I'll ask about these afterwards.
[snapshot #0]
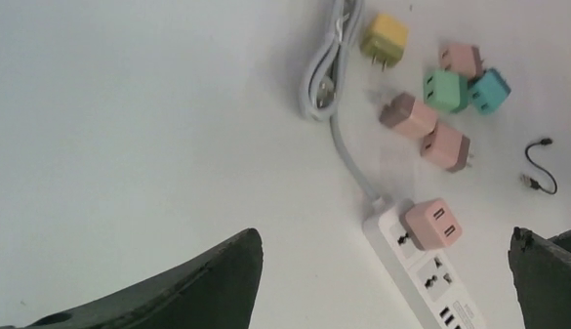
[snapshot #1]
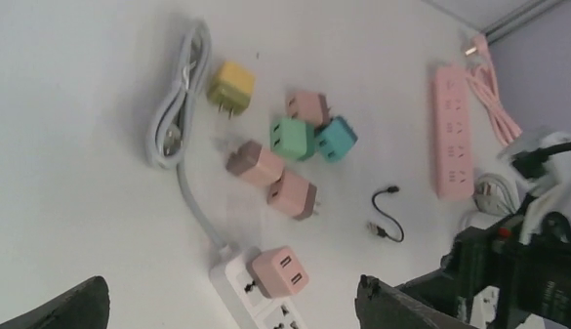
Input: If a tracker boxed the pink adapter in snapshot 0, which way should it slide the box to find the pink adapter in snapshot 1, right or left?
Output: Left
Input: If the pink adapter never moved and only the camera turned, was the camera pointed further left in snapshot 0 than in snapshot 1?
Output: Yes
